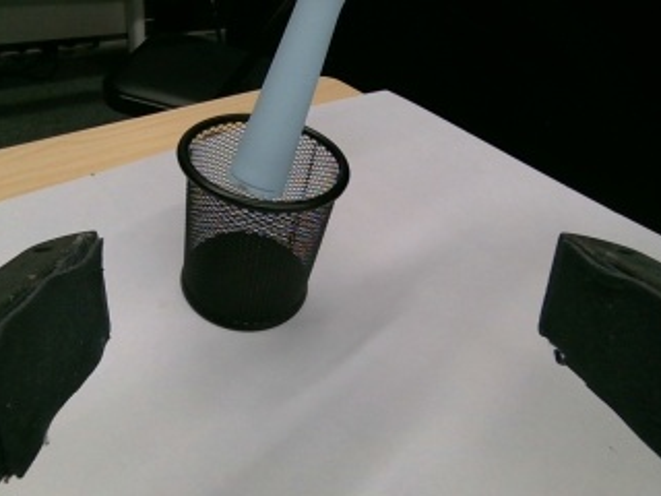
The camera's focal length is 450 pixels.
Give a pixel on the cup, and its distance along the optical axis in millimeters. (257, 257), 230 mm
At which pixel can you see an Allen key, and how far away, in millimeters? There isn't an Allen key in this view.
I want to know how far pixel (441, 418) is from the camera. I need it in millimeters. 257 mm
